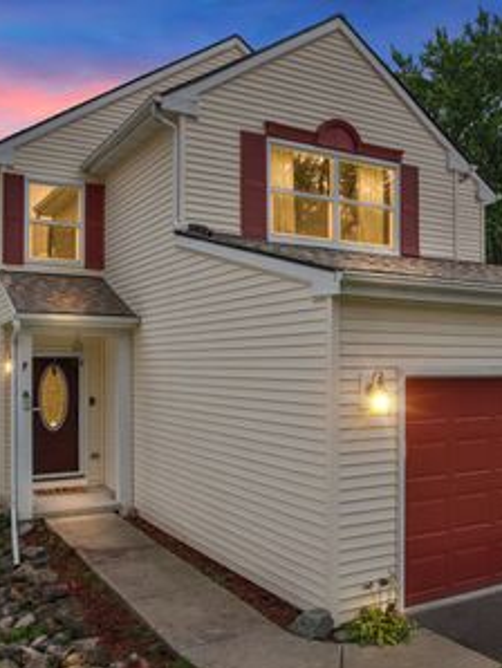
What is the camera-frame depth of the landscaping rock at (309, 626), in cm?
581.1
